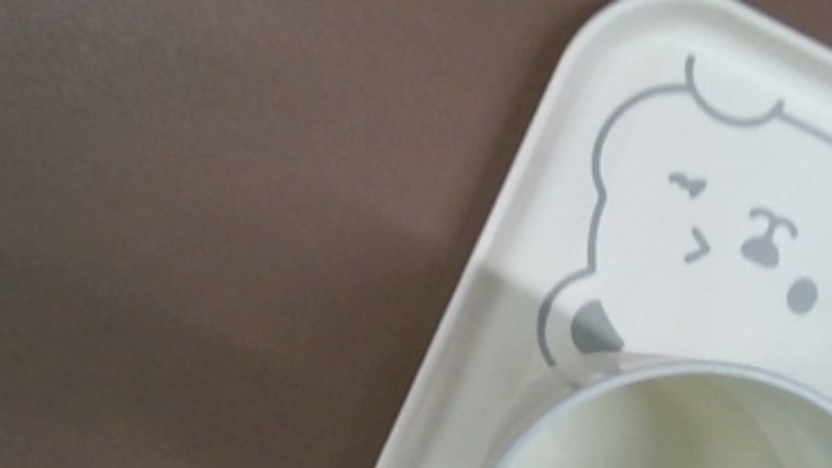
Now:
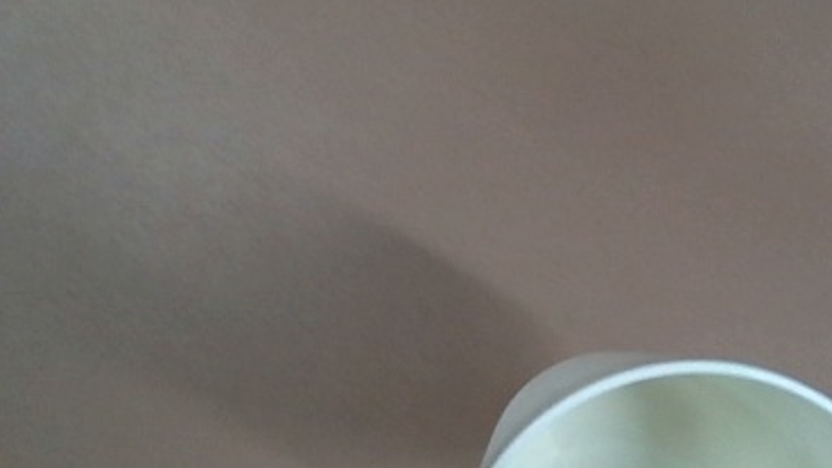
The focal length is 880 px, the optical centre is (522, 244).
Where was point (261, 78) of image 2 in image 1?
out of view
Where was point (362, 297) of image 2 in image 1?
out of view
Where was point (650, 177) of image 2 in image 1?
out of view
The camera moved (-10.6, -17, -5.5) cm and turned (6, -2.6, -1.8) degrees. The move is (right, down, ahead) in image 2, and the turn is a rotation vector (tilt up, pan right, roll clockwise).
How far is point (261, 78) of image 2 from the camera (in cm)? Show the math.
Same point in image 1: out of view, so can't triangulate
Depth ≈ 28.4 cm
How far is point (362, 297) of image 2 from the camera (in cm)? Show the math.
Same point in image 1: out of view, so can't triangulate
Depth ≈ 28.2 cm
